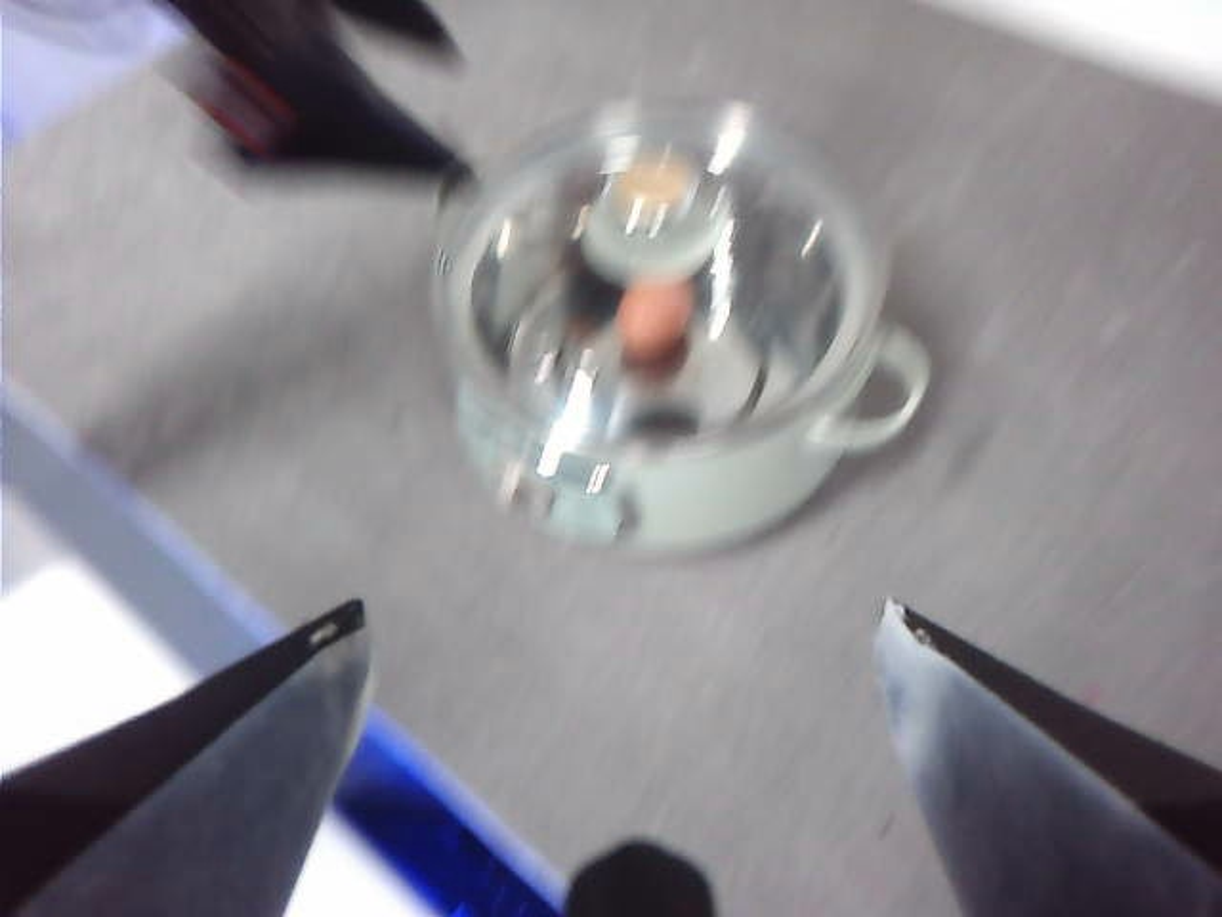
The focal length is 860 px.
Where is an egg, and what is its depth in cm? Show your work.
Pixel: (655, 310)
Edges: (615, 324), (690, 320)
Size in pixels = √((690 − 615)² + (324 − 320)²) = 75 px
Actual size ≈ 4.6 cm
Distance from the camera = focal length × actual size ÷ size in pixels = 860 × 4.6 ÷ 75 = 52.7 cm
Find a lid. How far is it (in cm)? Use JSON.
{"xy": [604, 314], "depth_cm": 57.7}
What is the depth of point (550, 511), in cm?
45.5
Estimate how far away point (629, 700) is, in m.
0.484
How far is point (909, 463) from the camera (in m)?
0.547
